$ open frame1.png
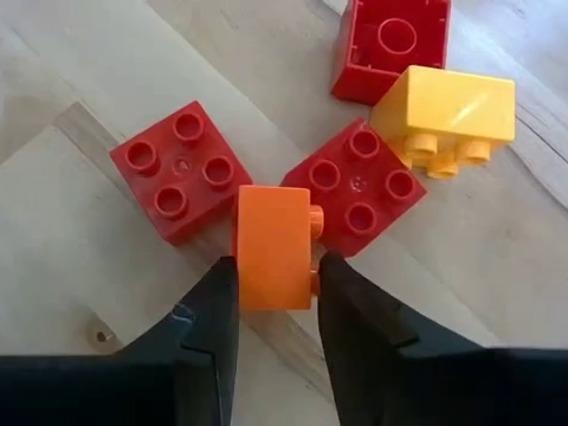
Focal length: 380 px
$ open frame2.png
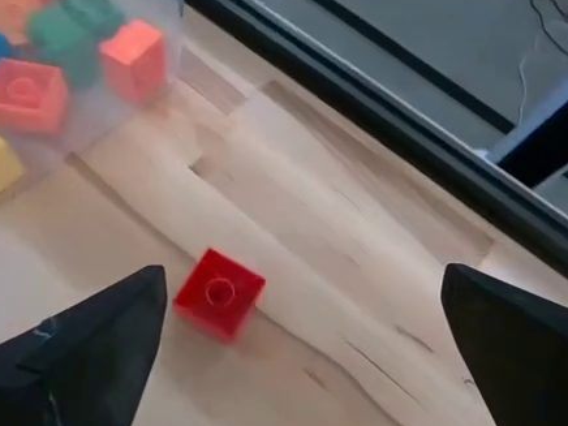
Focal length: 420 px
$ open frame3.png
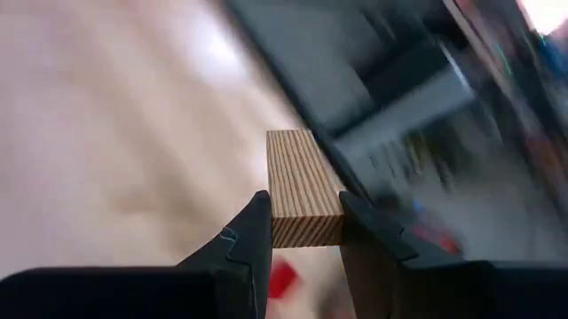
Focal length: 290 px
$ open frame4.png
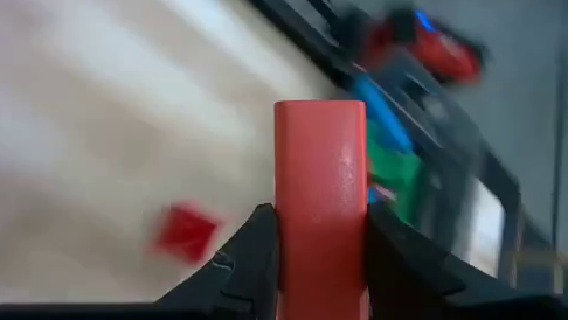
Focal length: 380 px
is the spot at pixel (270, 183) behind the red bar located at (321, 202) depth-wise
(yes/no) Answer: Yes
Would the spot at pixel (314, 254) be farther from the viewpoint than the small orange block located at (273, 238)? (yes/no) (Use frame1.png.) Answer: Yes
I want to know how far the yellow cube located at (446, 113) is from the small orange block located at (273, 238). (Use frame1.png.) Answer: 0.062 metres
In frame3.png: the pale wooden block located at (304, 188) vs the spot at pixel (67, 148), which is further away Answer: The spot at pixel (67, 148)
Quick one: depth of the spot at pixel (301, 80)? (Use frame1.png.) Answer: 0.144 metres
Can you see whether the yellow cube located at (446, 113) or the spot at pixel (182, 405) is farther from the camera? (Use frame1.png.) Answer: The yellow cube located at (446, 113)
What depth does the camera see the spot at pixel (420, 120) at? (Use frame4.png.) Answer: 0.346 metres
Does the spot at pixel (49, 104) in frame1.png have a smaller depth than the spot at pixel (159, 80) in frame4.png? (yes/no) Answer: Yes
